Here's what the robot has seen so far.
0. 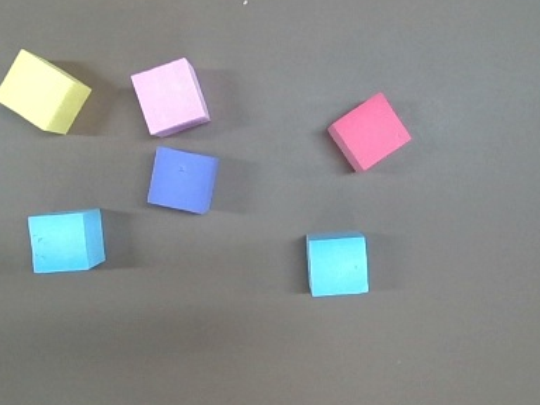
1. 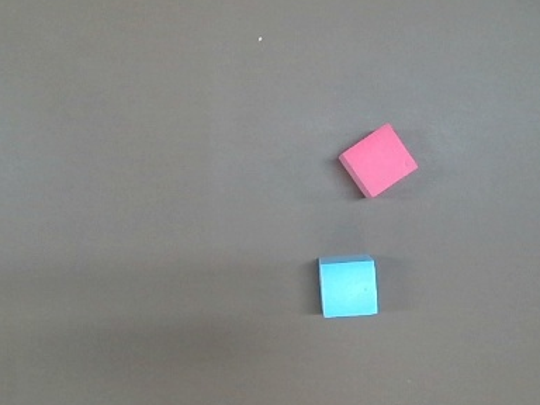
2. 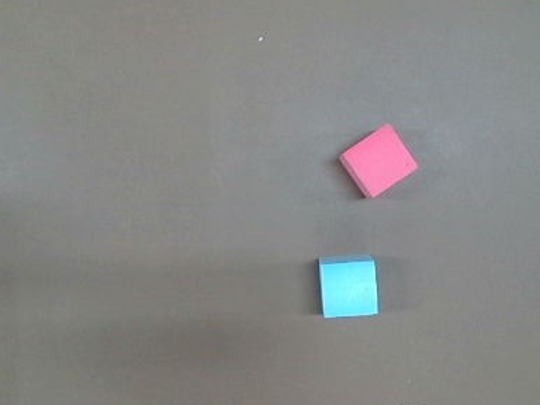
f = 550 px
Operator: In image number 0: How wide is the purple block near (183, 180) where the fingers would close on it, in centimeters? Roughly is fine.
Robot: 7cm
